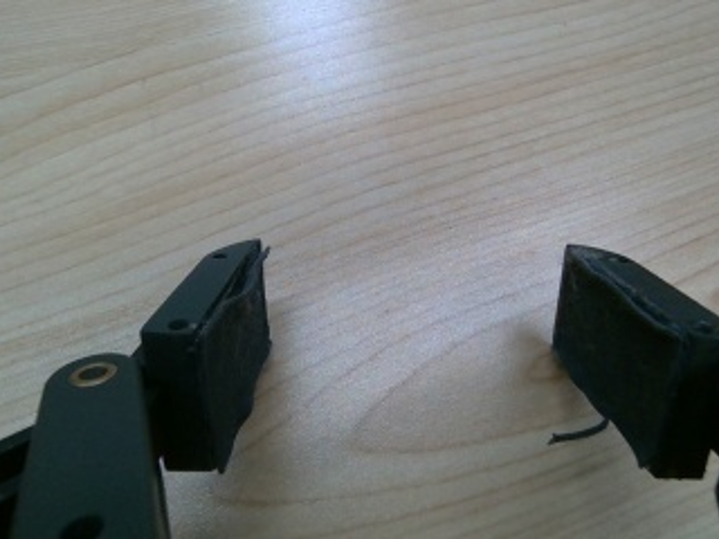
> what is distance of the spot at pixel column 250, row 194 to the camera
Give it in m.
0.13 m
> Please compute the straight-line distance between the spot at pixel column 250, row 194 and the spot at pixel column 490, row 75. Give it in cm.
8 cm
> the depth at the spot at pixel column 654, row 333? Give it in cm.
7 cm
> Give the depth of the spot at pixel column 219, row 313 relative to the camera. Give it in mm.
70 mm
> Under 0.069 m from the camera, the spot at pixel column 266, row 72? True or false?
false
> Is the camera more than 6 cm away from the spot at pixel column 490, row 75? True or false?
true
